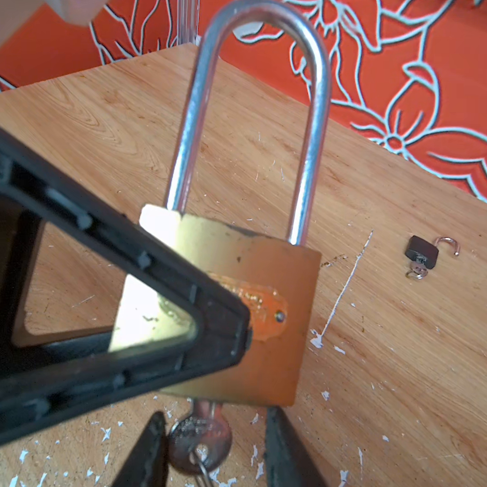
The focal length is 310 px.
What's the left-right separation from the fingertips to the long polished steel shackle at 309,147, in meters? right: 0.032 m
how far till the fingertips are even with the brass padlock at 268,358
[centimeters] around 0.5 cm
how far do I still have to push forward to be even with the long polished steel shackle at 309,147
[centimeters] around 4.1 cm
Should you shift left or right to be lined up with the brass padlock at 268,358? right
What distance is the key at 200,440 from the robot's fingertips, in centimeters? around 0.6 cm
